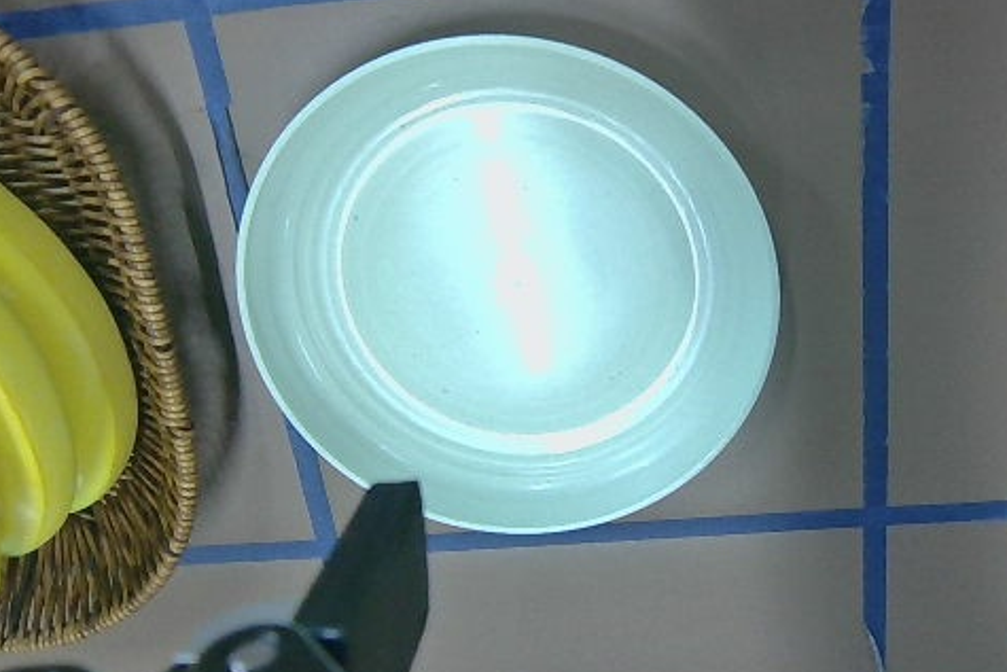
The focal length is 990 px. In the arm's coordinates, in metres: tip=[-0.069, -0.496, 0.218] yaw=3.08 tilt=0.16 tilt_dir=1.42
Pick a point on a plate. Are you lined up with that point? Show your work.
Plate: at (507, 263)
Spot straight below the gripper: (701, 167)
Offset right in the image ~ -0.073 m
Offset up in the image ~ -0.041 m
Image right, in the arm's axes = (cos(yaw), sin(yaw)) = (cos(3.08), sin(3.08)) = (-0.998, 0.062)
Image up, in the arm's axes = (-sin(yaw), cos(yaw)) = (-0.062, -0.998)
Move = offset right * image right + offset up * image up = -0.073 * (-0.998, 0.062) + (-0.041) * (-0.062, -0.998) = (0.075, 0.036) m
New position = tip + move = (-0.069, -0.496) + (0.075, 0.036) = (0.006, -0.460) m
Distance to move = sqrt(0.075**2 + 0.036**2) = 0.083 m
Lined up (within 0.02 m)? 0.083 >= 0.02, so no
